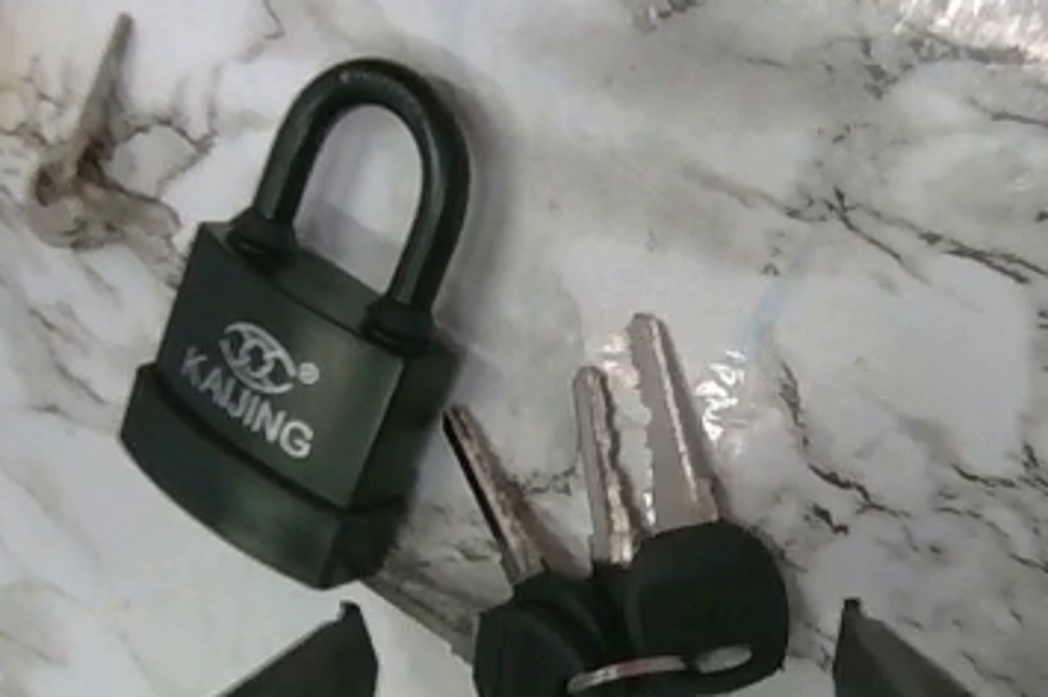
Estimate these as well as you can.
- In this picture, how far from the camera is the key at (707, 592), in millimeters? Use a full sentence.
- The key at (707, 592) lies at roughly 189 mm from the camera.
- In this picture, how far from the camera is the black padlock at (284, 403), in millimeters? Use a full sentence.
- The black padlock at (284, 403) lies at roughly 202 mm from the camera.
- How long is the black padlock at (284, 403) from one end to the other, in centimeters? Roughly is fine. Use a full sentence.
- Lengthwise, the black padlock at (284, 403) comes in at around 9 cm.
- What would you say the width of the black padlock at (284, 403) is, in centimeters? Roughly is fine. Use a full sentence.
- The physical width of the black padlock at (284, 403) comes out to 5 cm.
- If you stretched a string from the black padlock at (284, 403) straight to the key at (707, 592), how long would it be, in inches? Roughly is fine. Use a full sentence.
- distance from the black padlock at (284, 403) to the key at (707, 592) is roughly 3 in
